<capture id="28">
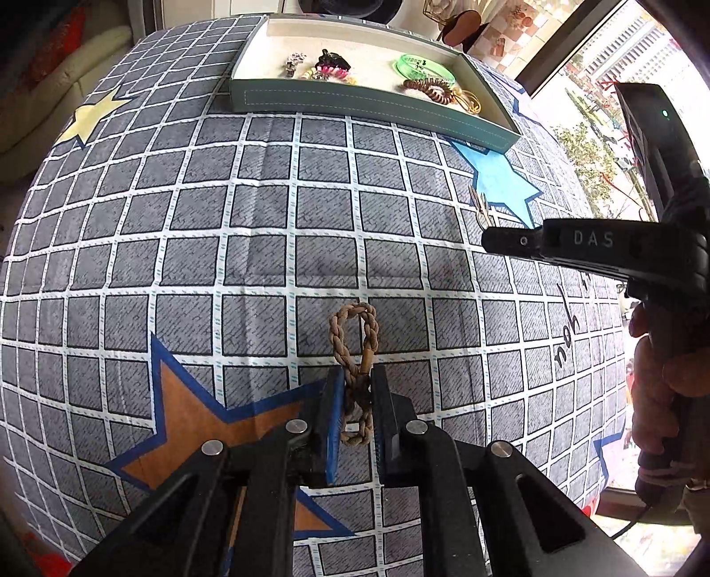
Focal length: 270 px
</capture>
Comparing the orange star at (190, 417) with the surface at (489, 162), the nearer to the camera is the orange star at (190, 417).
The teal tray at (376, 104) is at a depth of 20.0 centimeters.
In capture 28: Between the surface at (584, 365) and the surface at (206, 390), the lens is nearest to the surface at (206, 390).
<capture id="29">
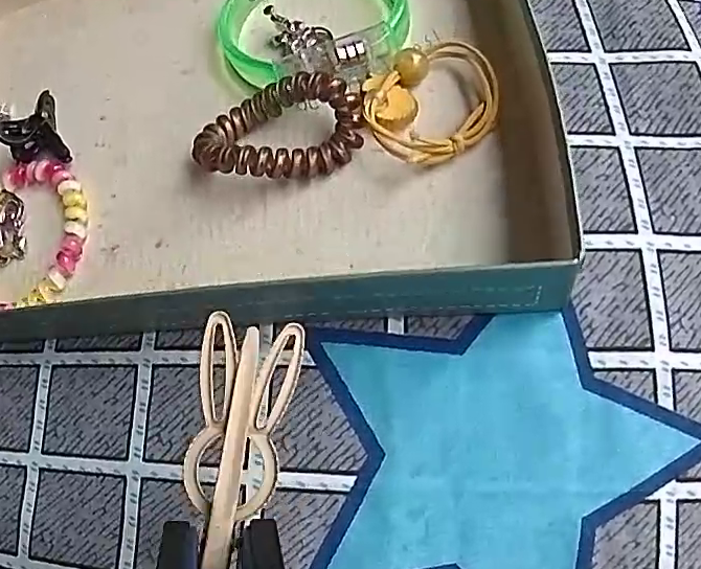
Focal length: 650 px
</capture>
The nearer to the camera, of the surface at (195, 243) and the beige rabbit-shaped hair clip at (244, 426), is the beige rabbit-shaped hair clip at (244, 426).
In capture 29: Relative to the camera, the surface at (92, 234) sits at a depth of 23.4 centimeters.
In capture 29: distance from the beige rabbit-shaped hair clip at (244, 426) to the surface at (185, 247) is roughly 11.0 centimeters
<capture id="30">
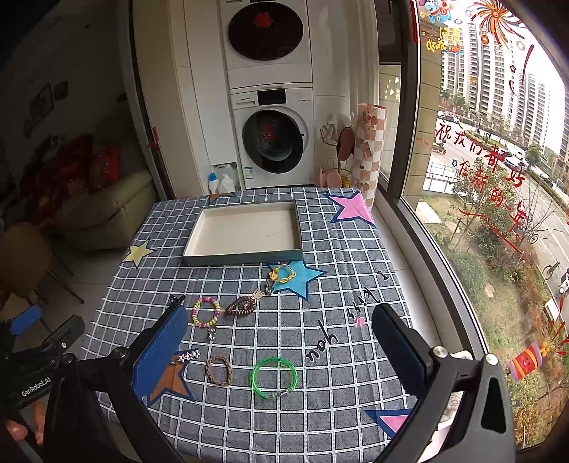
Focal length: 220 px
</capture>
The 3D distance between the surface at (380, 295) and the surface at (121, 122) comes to 216.4 centimeters.
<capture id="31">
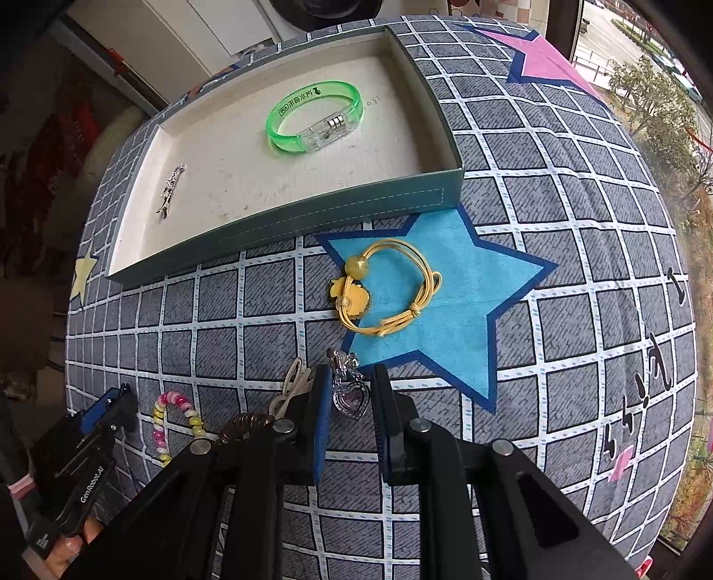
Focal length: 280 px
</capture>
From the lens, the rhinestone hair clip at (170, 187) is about 20.6 centimeters away.
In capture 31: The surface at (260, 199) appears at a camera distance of 17.6 centimeters.
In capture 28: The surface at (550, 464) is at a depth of 19.2 centimeters.
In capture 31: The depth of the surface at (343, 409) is 12.5 centimeters.
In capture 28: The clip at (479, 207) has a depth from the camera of 22.9 centimeters.
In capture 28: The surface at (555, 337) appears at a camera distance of 22.1 centimeters.
